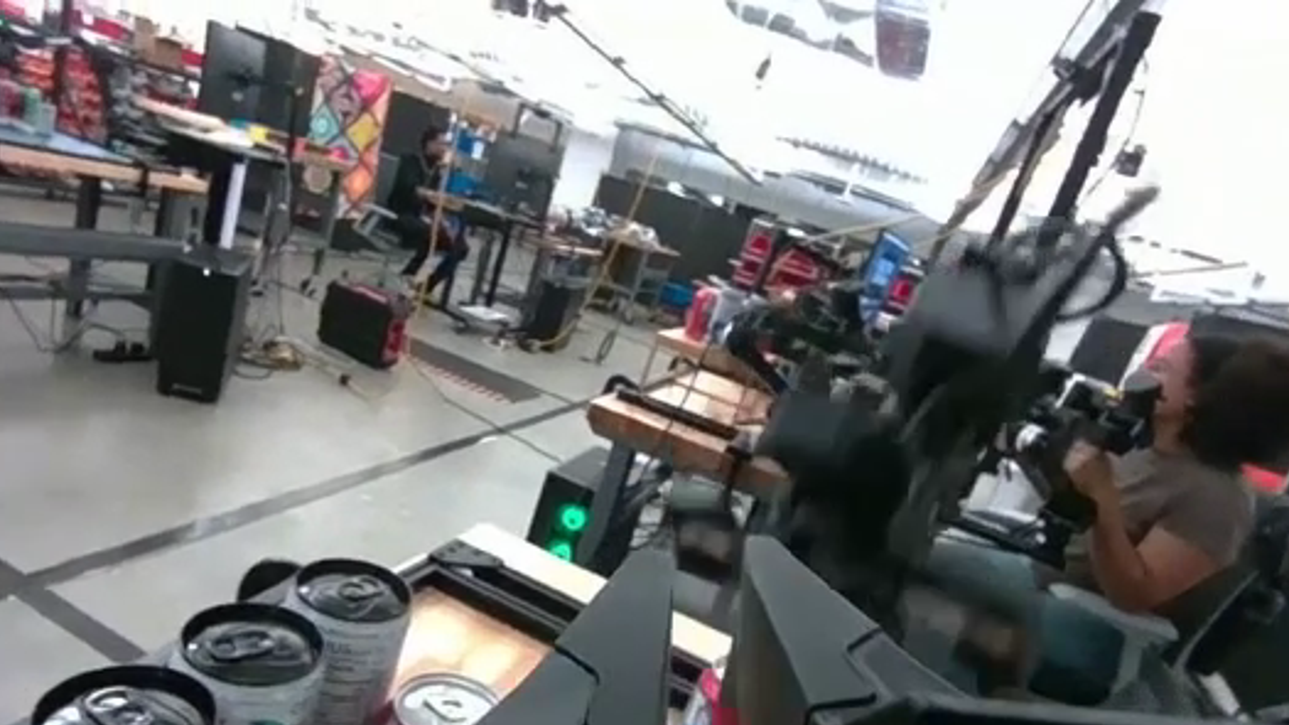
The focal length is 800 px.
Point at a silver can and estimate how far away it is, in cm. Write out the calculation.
Position in the image: (246, 652)
Opposite edges: (187, 674), (320, 674)
Apparent span = 320 - 187 = 133 px
Physical span: about 4.7 cm
Distance from the camera = focal length * physical span / apparent span = 800 * 4.7 / 133 = 28.3 cm
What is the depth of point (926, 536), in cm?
36.1
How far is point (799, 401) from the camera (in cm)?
36.3
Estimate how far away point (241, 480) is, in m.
2.90
